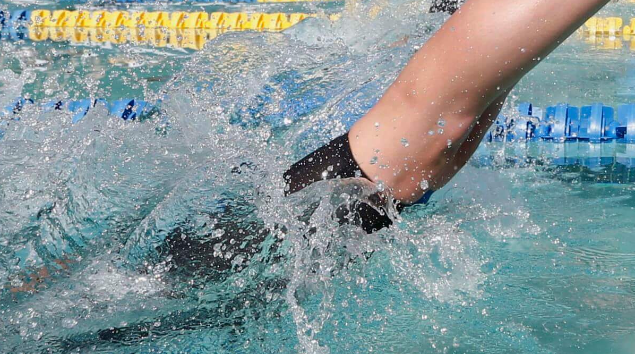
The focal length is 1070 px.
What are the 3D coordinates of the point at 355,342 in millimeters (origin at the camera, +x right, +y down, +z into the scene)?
(81, 364, 2411)

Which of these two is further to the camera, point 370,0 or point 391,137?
point 370,0

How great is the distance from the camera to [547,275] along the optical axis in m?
2.88

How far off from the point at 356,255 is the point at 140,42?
13.4ft

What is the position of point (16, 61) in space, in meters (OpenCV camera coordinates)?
(-1.62, -0.62, 5.61)

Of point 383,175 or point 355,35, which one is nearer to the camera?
point 383,175

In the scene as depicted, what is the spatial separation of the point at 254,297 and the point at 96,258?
1.28 ft

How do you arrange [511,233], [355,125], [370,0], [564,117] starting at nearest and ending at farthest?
[355,125]
[511,233]
[564,117]
[370,0]

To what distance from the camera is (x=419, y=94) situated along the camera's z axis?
203 cm

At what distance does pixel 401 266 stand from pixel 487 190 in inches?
34.4

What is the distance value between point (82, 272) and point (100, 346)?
9.1 inches

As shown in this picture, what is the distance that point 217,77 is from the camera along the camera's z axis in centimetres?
375

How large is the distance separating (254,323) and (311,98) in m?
1.77

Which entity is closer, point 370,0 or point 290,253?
point 290,253

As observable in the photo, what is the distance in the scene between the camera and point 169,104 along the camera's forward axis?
3240 mm

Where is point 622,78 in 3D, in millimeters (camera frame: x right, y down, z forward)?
(1525, -498, 5524)

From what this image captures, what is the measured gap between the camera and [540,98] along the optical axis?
4.90m

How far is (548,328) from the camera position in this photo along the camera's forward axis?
2.56 m

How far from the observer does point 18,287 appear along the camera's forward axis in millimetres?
2352

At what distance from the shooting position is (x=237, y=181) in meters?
2.51

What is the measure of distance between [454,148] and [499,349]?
0.52 metres

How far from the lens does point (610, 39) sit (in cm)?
657

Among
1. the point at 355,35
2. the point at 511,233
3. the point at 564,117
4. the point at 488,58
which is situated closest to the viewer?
the point at 488,58
